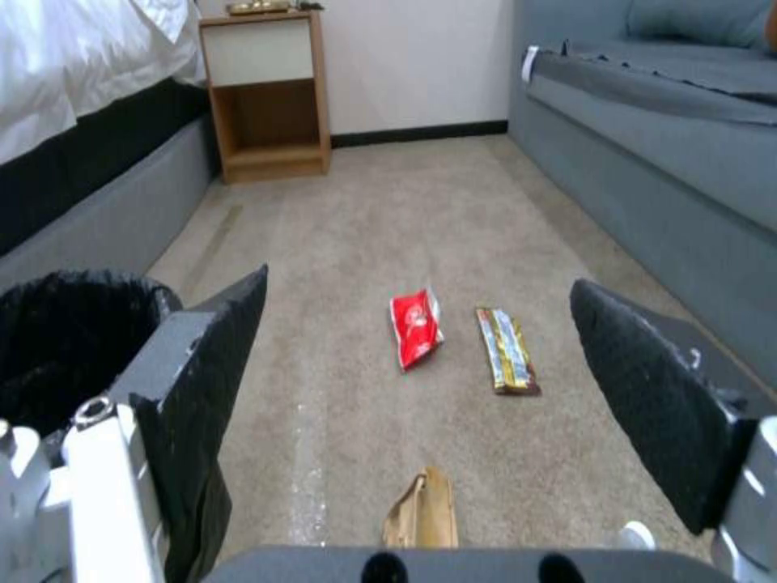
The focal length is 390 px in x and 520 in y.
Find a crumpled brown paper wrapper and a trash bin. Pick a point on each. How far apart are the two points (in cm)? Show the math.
Crumpled brown paper wrapper: pixel (422, 512), depth ≈ 46.4 cm
Trash bin: pixel (57, 340), depth ≈ 41.1 cm
Offset across the image ≈ 42.0 cm
Depth offset = 46.4 − 41.1 = 5.3 cm
Distance = √(offset across the image² + depth offset²) = √(42.0² + 5.3²) = 42.3 cm
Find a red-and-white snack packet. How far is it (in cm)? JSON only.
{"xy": [417, 327], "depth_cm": 73.0}
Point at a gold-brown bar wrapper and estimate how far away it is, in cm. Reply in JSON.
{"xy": [507, 351], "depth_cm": 70.3}
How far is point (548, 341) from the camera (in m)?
0.74
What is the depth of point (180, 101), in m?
1.34
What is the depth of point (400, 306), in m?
0.80
